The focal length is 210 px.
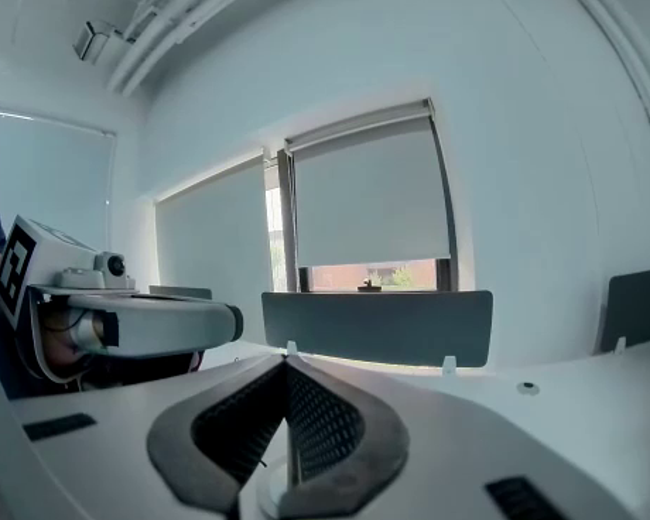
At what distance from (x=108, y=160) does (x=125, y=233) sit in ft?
2.206

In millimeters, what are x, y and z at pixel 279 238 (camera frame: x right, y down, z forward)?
(-249, -120, 1138)

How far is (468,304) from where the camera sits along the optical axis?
1.885ft

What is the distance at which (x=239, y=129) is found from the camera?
0.966m

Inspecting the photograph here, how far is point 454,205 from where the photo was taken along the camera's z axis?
0.806 m

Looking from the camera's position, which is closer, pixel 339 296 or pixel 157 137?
pixel 339 296

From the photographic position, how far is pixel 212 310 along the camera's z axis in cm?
10.1

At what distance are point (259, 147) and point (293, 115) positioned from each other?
313 millimetres

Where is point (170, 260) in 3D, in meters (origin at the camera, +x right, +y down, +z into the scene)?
(-1.271, 0.012, 1.485)

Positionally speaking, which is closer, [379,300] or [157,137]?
[379,300]

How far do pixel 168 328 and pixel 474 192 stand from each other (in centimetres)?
81.9

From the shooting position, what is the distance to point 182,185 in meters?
1.337

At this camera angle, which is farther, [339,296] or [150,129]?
[150,129]

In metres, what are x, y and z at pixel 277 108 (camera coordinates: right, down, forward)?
(-0.208, -0.738, 0.882)

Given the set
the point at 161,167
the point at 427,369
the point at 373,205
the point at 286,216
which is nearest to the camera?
the point at 427,369

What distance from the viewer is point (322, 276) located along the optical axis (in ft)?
3.803

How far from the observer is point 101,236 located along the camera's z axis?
115.0cm

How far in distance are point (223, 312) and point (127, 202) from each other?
2.099m

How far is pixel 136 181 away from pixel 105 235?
1.831 ft

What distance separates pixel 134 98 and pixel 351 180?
2.226m

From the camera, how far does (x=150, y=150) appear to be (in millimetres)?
1329

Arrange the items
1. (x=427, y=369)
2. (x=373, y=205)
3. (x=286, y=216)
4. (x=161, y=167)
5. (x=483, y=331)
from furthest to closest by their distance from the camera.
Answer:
(x=161, y=167)
(x=286, y=216)
(x=373, y=205)
(x=427, y=369)
(x=483, y=331)

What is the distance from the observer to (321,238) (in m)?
1.047
